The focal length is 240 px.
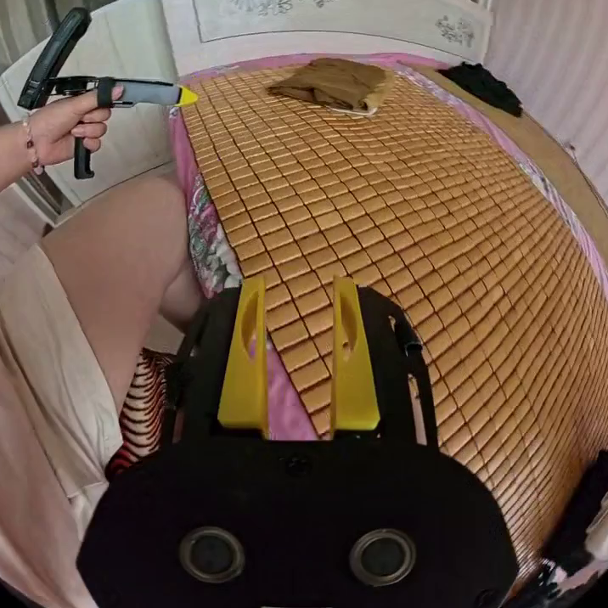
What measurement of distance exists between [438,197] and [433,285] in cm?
19.2

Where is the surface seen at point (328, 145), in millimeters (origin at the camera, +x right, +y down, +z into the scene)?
(47, -300, 391)

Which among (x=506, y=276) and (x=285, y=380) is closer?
(x=285, y=380)

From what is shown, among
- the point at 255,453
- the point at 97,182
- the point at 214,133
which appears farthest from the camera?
the point at 97,182

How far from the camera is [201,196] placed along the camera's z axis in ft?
1.10

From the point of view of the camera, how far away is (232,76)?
0.52 meters

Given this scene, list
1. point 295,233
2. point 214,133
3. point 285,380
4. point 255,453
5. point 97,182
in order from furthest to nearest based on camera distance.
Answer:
point 97,182, point 214,133, point 295,233, point 285,380, point 255,453

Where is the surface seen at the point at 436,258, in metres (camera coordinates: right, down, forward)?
(0.201, -0.065, 0.323)

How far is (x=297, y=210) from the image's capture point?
1.082 feet

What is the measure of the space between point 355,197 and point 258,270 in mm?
196

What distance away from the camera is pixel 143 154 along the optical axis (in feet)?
3.11

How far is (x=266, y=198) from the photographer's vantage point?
334 mm

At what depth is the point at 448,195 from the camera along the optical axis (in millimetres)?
376

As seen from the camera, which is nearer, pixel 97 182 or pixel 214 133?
pixel 214 133

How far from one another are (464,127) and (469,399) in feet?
2.47

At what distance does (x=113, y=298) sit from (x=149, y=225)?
0.12m

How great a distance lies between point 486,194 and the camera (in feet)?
1.29

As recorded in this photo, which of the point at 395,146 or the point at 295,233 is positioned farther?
the point at 395,146

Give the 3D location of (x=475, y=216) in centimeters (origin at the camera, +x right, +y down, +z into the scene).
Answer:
(33.2, -16.0, 36.8)

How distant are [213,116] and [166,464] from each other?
0.62m

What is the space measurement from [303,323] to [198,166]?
0.34 meters

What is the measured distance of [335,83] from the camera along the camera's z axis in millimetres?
437

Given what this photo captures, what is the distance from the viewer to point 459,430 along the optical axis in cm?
24.7
